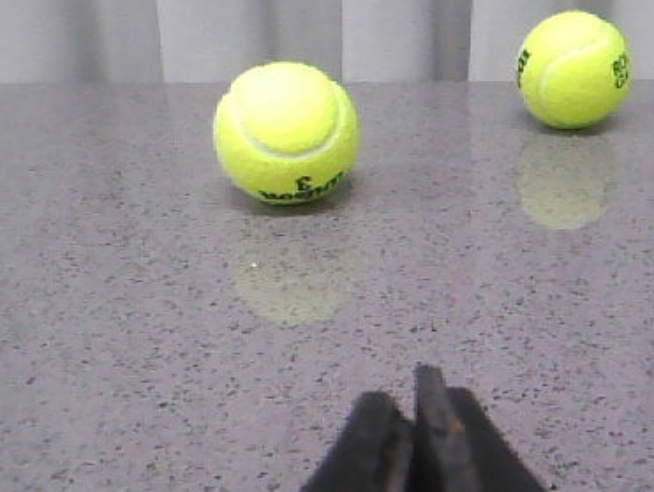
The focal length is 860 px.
How much more remote from the camera is the ball near (286, 131) than point (393, 475), in centimetres?
Answer:
about 29.1 centimetres
Tell me: point (644, 200) or point (111, 316), which is nearer the camera?
Answer:
point (111, 316)
Tell me how far into the scene point (349, 309) sits, measured from the camera. In centimetres, please.
Answer:
about 32.5 centimetres
What's the camera depth reading for point (154, 64), in centimetres?
Answer:
about 67.1 centimetres
